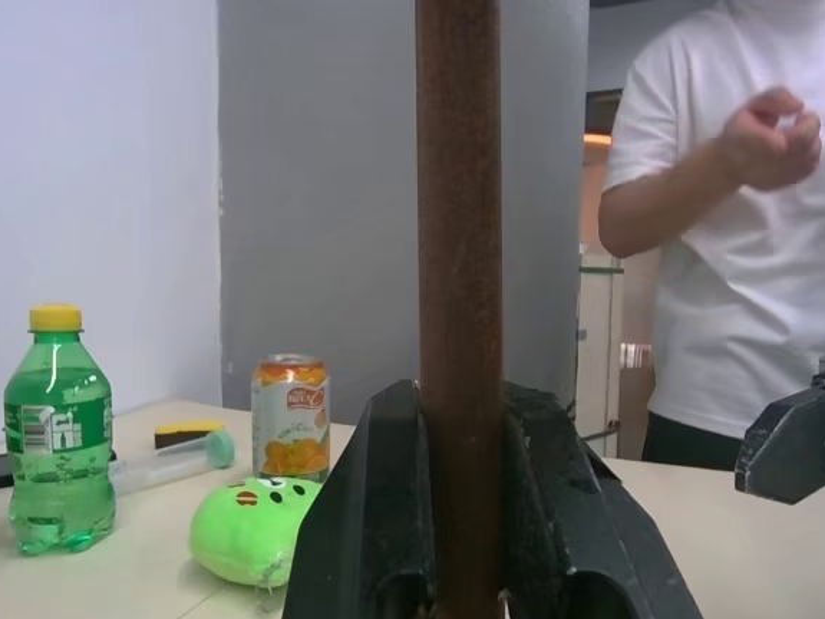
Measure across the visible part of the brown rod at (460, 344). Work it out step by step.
Actual span ≈ 1.1 cm
Endpoints: (421, 345), (501, 344)
Span in the image = √((501 - 421)² + (345 - 344)²) = 80 px
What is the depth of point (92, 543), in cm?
38.2
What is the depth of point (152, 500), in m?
0.465
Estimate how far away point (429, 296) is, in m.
0.076
